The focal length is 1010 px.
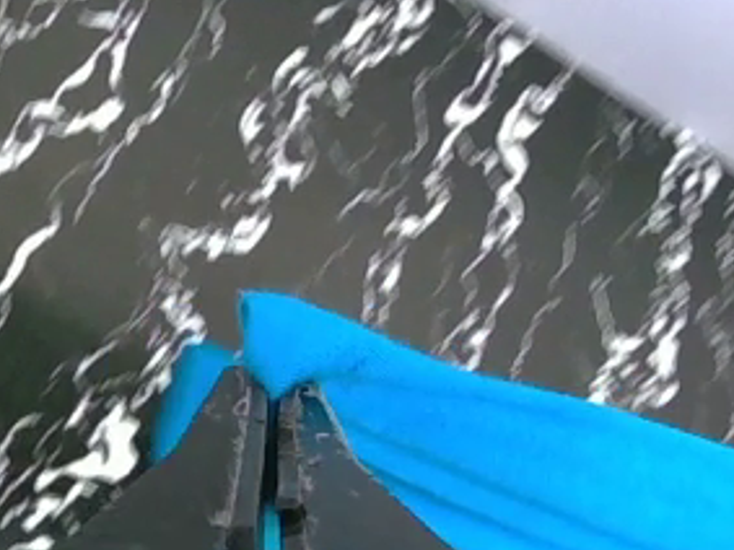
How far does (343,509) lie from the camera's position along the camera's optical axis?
0.10 meters

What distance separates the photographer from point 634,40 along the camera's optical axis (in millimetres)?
717

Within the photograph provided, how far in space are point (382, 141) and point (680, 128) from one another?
9.93 inches

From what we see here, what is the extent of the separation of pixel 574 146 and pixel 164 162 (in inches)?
11.70

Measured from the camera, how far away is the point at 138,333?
21.07 inches

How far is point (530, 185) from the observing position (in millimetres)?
689

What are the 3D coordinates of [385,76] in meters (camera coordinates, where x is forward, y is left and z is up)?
(0.672, -0.011, 0.131)

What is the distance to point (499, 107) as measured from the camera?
0.70 meters

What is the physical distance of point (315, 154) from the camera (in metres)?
0.62

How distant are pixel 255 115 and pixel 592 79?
0.894ft

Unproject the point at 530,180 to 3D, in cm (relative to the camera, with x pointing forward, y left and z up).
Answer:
(69.1, -10.9, 6.4)

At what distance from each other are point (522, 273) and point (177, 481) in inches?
22.37

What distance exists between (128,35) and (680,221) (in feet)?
1.32

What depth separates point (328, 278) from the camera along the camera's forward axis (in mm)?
596

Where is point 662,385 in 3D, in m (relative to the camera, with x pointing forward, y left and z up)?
(0.671, -0.191, -0.072)

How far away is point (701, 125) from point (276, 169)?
0.34 meters

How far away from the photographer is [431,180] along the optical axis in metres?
0.66

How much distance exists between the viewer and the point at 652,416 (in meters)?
0.66
